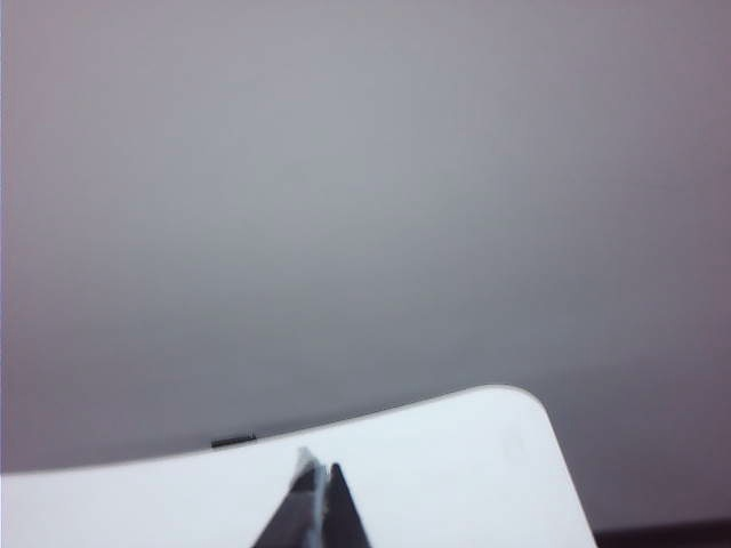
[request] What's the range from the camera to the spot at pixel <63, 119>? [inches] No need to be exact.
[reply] 29 in
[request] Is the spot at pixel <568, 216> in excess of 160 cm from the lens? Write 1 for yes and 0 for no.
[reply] 0
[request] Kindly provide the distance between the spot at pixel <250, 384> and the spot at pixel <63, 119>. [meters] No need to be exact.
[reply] 0.51 m
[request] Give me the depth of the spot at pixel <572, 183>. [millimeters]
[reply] 735 mm
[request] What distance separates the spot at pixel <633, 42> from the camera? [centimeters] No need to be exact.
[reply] 66 cm
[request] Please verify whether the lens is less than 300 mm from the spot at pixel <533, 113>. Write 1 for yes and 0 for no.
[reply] 0
